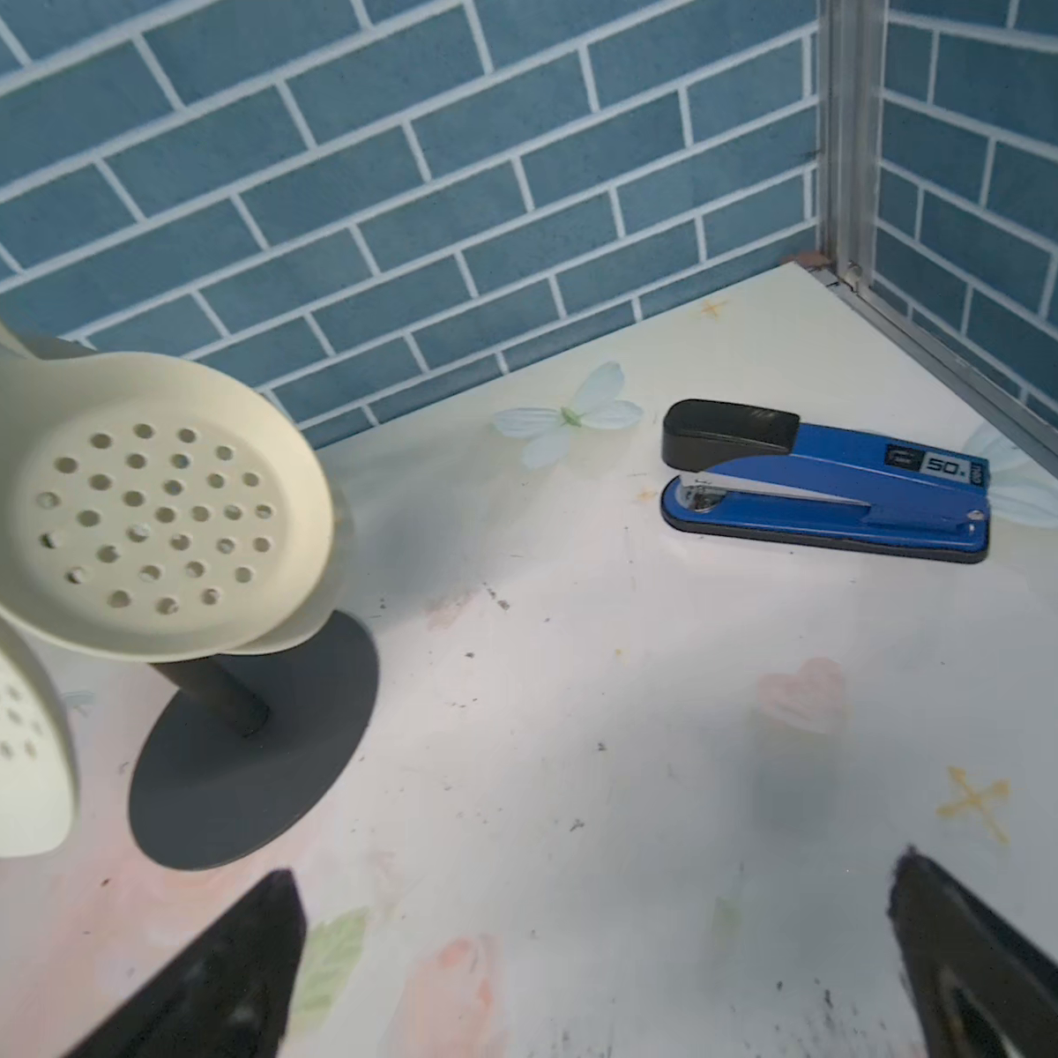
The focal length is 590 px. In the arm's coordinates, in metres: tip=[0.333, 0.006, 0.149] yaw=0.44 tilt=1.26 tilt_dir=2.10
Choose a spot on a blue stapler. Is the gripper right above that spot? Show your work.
Blue stapler: pixel (777, 479)
Spot straight below the gripper: (708, 1041)
Gap right in the picture ≈ 0.068 m
Gap up in the picture ≈ 0.202 m
Picture right, in the arm's axes = (cos(yaw), sin(yaw)) = (cos(0.44), sin(0.44)) = (0.905, 0.426)
Picture up, in the arm's axes = (-sin(yaw), cos(yaw)) = (-0.426, 0.905)
Move = gap right × picture right + gap up × picture up = 0.068 × (0.905, 0.426) + 0.202 × (-0.426, 0.905) = (-0.025, 0.212) m
Target = tip + move = (0.333, 0.006) + (-0.025, 0.212) = (0.308, 0.218) m
Distance to move = √((-0.025)² + 0.212²) = 0.213 m
Lined up (within 0.02 m)? 0.213 ≥ 0.02, so no
